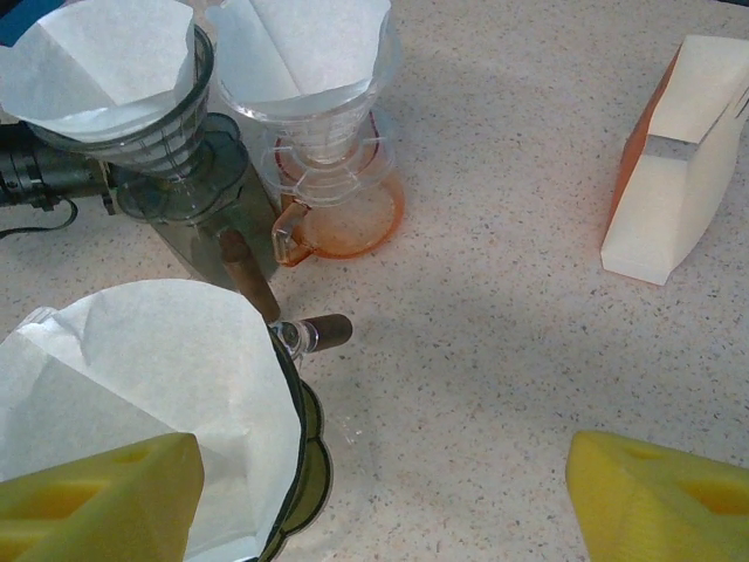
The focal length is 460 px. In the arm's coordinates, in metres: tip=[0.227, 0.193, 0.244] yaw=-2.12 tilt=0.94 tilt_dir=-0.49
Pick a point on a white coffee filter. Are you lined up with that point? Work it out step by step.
White coffee filter: pixel (152, 375)
Going straight down, the gripper lands at: (411, 502)
Error right in the image ≈ -0.092 m
Error up in the image ≈ 0.037 m
Image right, in the arm's axes = (cos(yaw), sin(yaw)) = (cos(-2.12), sin(-2.12)) = (-0.522, -0.853)
Image up, in the arm's axes = (-sin(yaw), cos(yaw)) = (0.853, -0.522)
Move = error right × image right + error up × image up = -0.092 × (-0.522, -0.853) + 0.037 × (0.853, -0.522) = (0.080, 0.059) m
Goal = tip + move = (0.227, 0.193) + (0.080, 0.059) = (0.307, 0.252) m
Distance to move = √(0.080² + 0.059²) = 0.099 m
Lined up (within 0.02 m)? 0.099 ≥ 0.02, so no
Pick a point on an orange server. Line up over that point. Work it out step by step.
Orange server: pixel (345, 223)
Going straight down, the gripper lands at: (411, 502)
Error right in the image ≈ -0.049 m
Error up in the image ≈ 0.221 m
Image right, in the arm's axes = (cos(yaw), sin(yaw)) = (cos(-2.12), sin(-2.12)) = (-0.522, -0.853)
Image up, in the arm's axes = (-sin(yaw), cos(yaw)) = (0.853, -0.522)
Move = error right × image right + error up × image up = -0.049 × (-0.522, -0.853) + 0.221 × (0.853, -0.522) = (0.214, -0.074) m
Goal = tip + move = (0.227, 0.193) + (0.214, -0.074) = (0.441, 0.119) m
Distance to move = √(0.214² + (-0.074)²) = 0.226 m
Lined up already (within 0.02 m)? 0.226 ≥ 0.02, so no
